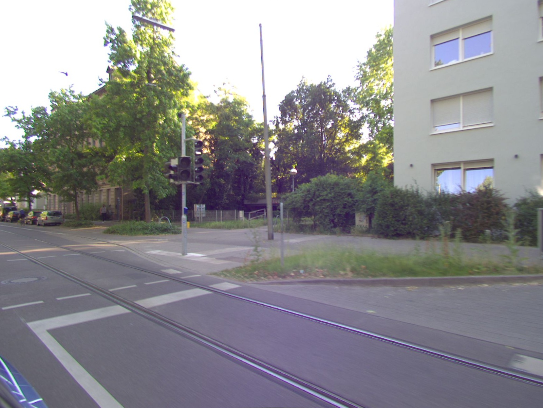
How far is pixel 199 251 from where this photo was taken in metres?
11.5

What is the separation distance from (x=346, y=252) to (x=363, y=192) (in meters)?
9.59

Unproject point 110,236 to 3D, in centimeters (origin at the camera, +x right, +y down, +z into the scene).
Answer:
(-892, 172, 1898)

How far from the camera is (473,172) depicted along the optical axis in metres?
14.4

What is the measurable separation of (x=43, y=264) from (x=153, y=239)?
7.21 m

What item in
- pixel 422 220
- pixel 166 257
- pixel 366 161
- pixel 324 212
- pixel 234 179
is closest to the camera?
pixel 166 257

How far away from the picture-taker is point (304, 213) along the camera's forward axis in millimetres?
19200

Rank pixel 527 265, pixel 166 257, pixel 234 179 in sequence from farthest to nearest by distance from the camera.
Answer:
1. pixel 234 179
2. pixel 166 257
3. pixel 527 265

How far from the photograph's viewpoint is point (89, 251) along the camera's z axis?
11595 mm

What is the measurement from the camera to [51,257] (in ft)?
33.6

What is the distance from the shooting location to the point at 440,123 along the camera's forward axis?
14.9 meters

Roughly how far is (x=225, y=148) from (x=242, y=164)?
343 centimetres

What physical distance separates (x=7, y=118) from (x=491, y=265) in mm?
50559

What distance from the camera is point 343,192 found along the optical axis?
58.1ft

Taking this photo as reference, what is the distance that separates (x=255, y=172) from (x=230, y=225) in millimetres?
20454

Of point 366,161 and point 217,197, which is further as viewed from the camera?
point 366,161

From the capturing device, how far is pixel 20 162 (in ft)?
124

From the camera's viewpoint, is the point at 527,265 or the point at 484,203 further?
the point at 484,203

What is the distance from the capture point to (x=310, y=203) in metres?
18.2

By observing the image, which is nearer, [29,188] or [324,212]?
[324,212]

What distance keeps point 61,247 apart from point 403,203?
1379 centimetres

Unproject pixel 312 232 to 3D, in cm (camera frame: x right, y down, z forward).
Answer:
(215, 143, 1773)

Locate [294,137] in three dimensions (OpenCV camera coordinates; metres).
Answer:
(2.38, -6.79, 35.60)
